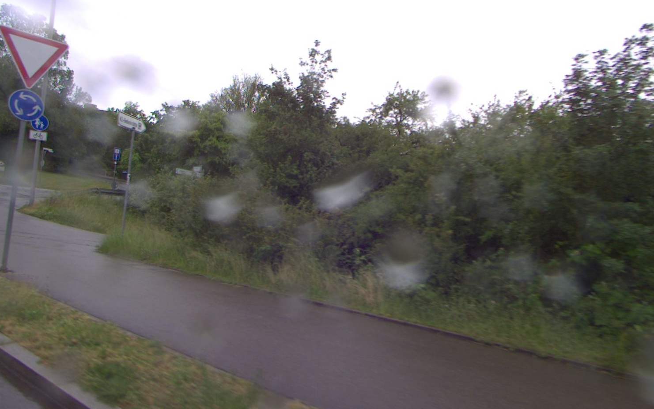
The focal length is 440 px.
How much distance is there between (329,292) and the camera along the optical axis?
7.81 meters

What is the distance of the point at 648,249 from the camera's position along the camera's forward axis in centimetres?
603

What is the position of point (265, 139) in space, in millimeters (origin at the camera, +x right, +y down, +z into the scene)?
(-1749, -1770, 12394)

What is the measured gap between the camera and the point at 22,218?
14669 mm

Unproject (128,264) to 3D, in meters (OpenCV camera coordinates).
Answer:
(-4.20, 1.22, 9.14)

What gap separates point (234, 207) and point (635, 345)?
25.6ft

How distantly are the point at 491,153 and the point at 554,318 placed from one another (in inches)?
128

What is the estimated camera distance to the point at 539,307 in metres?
6.54

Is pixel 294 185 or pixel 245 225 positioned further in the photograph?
pixel 294 185

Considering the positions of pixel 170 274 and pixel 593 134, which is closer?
pixel 593 134

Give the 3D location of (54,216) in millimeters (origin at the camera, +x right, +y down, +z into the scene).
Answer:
(-10331, 446, 16396)

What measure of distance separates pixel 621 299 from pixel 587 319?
51 cm

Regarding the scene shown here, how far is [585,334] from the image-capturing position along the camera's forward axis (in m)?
6.10

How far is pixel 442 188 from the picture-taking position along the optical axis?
8.81m

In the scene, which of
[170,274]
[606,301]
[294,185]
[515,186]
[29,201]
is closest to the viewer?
[606,301]

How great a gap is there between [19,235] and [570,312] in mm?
12040

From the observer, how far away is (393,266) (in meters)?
8.79

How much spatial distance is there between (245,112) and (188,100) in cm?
1458

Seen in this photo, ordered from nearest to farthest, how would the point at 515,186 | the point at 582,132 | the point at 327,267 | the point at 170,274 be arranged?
1. the point at 582,132
2. the point at 515,186
3. the point at 327,267
4. the point at 170,274

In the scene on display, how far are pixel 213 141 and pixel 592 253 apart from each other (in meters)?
22.4

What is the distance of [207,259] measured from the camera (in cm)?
951

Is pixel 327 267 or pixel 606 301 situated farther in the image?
pixel 327 267

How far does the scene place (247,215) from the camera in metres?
9.40
